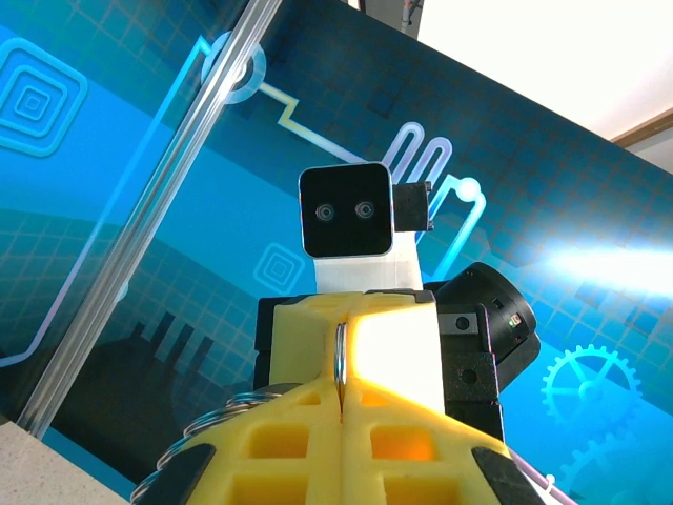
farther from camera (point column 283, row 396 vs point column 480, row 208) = Point column 480, row 208.
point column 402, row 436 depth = 0.071m.
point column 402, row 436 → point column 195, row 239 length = 0.718m.
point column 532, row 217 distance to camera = 0.668m.
